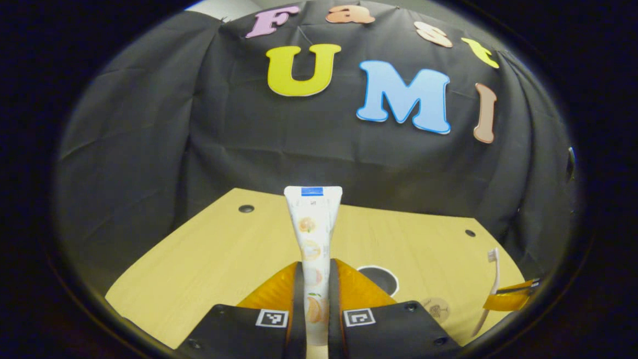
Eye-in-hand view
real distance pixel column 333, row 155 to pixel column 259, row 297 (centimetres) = 64
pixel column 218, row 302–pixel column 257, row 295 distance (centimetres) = 27
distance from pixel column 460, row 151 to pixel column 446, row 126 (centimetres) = 13
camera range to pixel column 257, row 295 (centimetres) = 7
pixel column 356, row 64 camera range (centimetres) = 56
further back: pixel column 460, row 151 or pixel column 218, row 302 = pixel column 460, row 151
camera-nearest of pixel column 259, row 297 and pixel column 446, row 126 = pixel column 259, row 297
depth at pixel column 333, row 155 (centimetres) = 68
